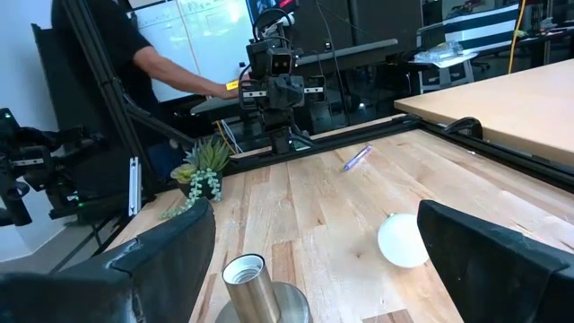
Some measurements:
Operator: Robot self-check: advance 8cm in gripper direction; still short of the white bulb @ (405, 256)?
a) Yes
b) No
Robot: a
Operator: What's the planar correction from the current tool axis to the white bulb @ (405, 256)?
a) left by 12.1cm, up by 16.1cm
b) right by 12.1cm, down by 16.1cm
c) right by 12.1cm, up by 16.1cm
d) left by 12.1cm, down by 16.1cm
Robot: b
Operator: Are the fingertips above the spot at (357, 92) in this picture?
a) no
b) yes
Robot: a
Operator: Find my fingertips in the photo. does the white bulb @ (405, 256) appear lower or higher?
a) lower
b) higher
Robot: a
